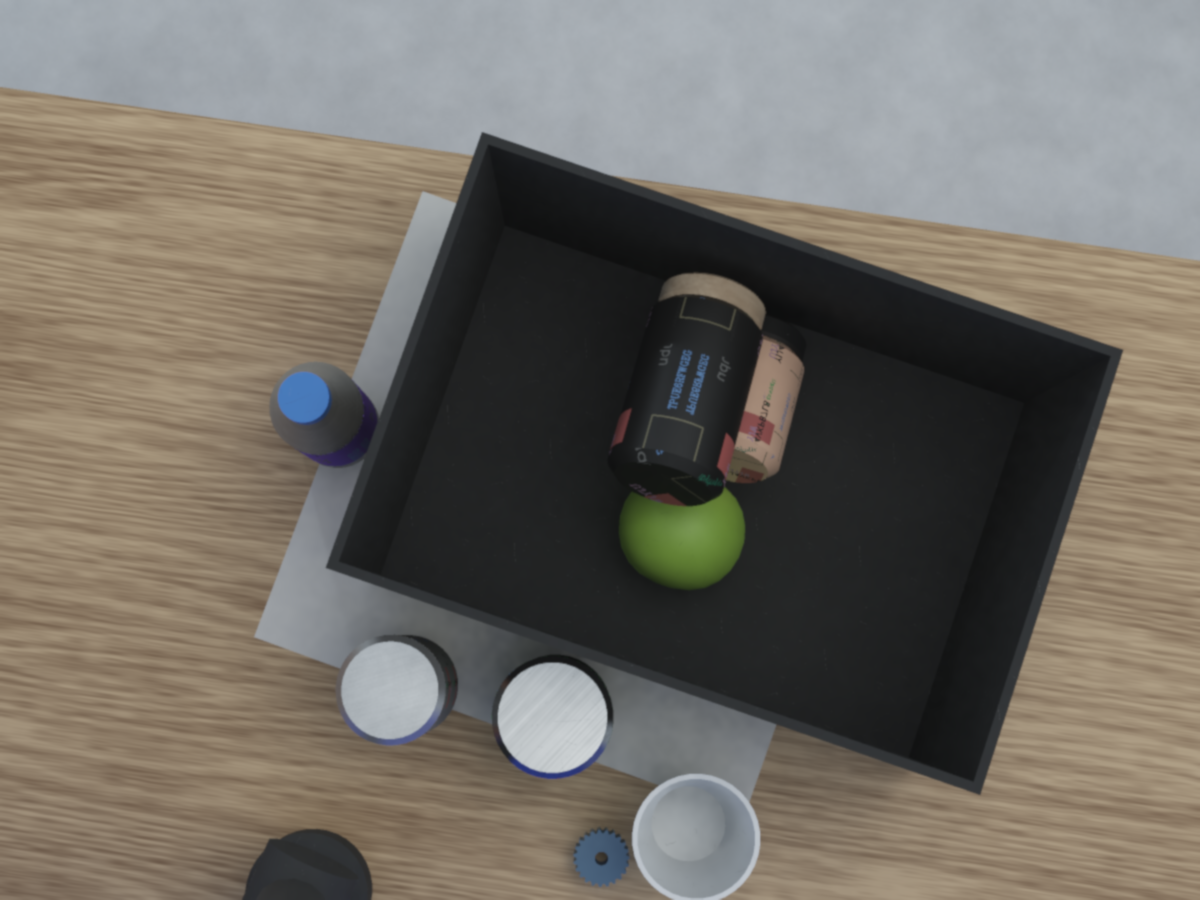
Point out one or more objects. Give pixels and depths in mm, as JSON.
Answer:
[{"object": "jar", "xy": [688, 390], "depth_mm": 1135}, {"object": "cup", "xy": [696, 838], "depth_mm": 1269}]

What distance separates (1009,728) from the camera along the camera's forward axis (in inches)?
50.49

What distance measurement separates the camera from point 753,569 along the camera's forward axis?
1287 mm

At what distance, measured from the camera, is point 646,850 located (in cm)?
121.2

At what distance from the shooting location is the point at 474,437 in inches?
50.98

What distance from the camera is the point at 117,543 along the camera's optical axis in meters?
1.291

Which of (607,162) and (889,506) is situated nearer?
(889,506)

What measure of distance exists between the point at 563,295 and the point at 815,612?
27.1 cm

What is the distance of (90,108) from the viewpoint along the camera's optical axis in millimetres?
1320

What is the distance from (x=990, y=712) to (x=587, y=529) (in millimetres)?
323

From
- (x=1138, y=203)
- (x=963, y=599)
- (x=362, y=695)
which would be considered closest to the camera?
(x=362, y=695)

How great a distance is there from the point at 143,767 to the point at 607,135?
35.46 inches

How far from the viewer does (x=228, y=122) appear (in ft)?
4.328

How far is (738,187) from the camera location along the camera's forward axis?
1.937 m

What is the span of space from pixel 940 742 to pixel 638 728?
205 millimetres

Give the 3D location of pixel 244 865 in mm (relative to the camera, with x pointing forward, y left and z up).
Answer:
(1271, 233, -272)

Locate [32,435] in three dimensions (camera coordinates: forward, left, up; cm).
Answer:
(129.8, 38.0, 1.0)
